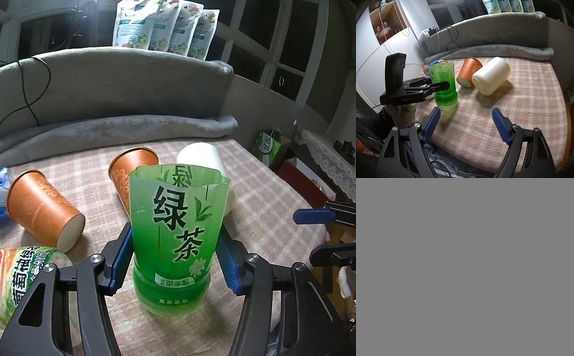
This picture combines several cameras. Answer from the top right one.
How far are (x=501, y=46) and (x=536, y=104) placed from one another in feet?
0.895

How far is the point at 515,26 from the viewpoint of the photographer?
0.240m

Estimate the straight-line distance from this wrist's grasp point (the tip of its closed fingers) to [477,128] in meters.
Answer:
0.077

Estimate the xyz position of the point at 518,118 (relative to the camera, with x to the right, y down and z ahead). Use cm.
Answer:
(11.8, 7.0, 15.1)

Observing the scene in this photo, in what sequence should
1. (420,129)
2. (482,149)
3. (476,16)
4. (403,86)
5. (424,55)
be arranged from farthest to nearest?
(424,55), (476,16), (403,86), (482,149), (420,129)

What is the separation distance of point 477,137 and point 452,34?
48.8cm

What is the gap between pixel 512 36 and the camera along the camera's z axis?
0.921ft

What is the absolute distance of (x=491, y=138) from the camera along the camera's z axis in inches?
5.66

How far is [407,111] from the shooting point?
0.158 metres

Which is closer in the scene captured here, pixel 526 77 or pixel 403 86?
pixel 403 86

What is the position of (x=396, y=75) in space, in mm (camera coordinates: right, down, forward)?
(-141, -22, 126)

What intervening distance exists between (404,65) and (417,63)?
524 millimetres

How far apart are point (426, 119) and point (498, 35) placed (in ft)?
1.334

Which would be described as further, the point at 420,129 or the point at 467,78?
the point at 467,78

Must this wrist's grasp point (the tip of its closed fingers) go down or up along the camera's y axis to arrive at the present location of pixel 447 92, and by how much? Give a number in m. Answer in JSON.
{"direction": "up", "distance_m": 0.024}

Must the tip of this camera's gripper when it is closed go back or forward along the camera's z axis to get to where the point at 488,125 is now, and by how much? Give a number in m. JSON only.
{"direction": "forward", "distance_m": 0.039}

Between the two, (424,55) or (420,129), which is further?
(424,55)

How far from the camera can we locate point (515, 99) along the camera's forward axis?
0.609ft

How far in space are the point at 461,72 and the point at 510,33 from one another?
283mm

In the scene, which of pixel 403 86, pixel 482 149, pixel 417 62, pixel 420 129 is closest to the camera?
pixel 420 129

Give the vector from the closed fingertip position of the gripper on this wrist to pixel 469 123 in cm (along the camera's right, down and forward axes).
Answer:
(0.9, 5.2, 5.8)

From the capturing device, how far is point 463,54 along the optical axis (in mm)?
438

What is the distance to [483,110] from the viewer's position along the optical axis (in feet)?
0.657

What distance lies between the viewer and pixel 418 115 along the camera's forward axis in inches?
10.29

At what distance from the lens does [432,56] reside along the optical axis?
0.583 metres

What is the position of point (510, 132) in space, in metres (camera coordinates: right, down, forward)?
(0.044, 0.045, 0.065)

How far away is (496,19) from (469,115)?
384mm
